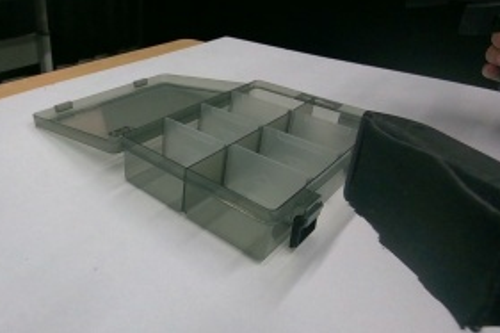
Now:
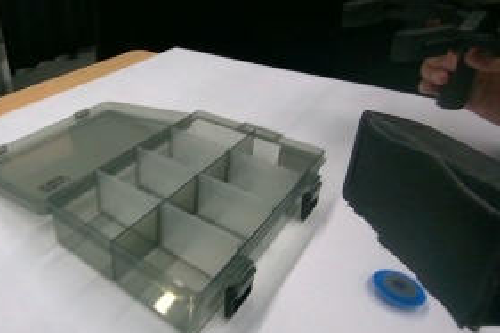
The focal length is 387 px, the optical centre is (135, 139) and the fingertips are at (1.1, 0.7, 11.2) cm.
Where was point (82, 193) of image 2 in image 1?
[149, 139]
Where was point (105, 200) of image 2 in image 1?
[171, 146]
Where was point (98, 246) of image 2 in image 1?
[172, 175]
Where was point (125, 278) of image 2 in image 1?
[195, 208]
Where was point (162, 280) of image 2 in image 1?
[239, 199]
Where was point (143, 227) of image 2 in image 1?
[210, 166]
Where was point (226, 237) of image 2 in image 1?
[295, 172]
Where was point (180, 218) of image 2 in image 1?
[249, 156]
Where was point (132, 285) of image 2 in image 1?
[202, 214]
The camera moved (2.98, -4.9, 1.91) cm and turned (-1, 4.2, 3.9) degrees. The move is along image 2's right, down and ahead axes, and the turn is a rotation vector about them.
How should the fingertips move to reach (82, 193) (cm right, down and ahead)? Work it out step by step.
Same point in image 1: (149, 139)
Lens distortion: small
Corrected for the turn = (149, 139) rotated by (1, -4.2, -3.9) degrees = (120, 132)
Shift in y = 132 - 193 = -61 px
Pixels from centre = 132 - 139 = -7 px
Depth = (focal length * move down - pixels from centre * move ahead) / shift = (387 * (-4.9) - (-7) * 1.91) / (-61) = (-1896.3 - (-13.37)) / (-61) = -1882.93 / (-61) = 30.9 cm
Right of the camera = (x - centre x) * depth / focal length = (82 - 135) * 30.9 / 387 = -4.2 cm
Down from the camera = (y - centre y) * depth / focal length = (193 - 139) * 30.9 / 387 = 4.3 cm
From the fingertips = (right, down, depth) - fingertips = (-4.2, 4.3, 30.9) - (1.1, 0.7, 11.2) = (-5.3, 3.6, 19.7) cm
Is that point where the fingertips would close? no
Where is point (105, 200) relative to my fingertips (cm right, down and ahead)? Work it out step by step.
Same point in image 1: (171, 146)
Lens distortion: small
Corrected for the turn = (171, 146) rotated by (1, -4.2, -3.9) degrees = (143, 138)
Shift in y = 138 - 200 = -62 px
Pixels from centre = 138 - 139 = -1 px
Depth = (focal length * move down - pixels from centre * move ahead) / shift = (387 * (-4.9) - (-1) * 1.91) / (-62) = (-1896.3 - (-1.91)) / (-62) = -1894.39 / (-62) = 30.6 cm
Right of the camera = (x - centre x) * depth / focal length = (105 - 135) * 30.6 / 387 = -2.4 cm
Down from the camera = (y - centre y) * depth / focal length = (200 - 139) * 30.6 / 387 = 4.8 cm
From the fingertips = (right, down, depth) - fingertips = (-2.4, 4.8, 30.6) - (1.1, 0.7, 11.2) = (-3.5, 4.1, 19.4) cm
Is that point where the fingertips would close? no
